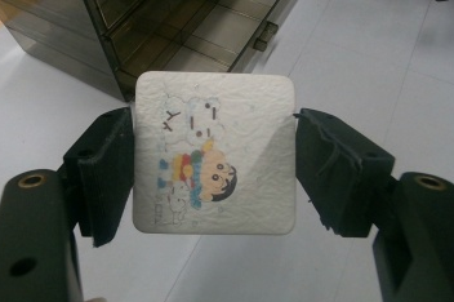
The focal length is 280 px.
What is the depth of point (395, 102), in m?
0.240
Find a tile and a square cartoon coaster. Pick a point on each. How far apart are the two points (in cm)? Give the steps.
Tile: pixel (369, 26), depth ~ 28.4 cm
Square cartoon coaster: pixel (213, 187), depth ~ 10.5 cm
Gap across the image ~ 22.3 cm
Depth gap = 28.4 - 10.5 = 17.9 cm
Straight-line distance = sqrt(gap across the image**2 + depth gap**2) = sqrt(22.3**2 + 17.9**2) = 28.6 cm
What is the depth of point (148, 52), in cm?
24.0
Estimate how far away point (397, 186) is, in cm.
7.3
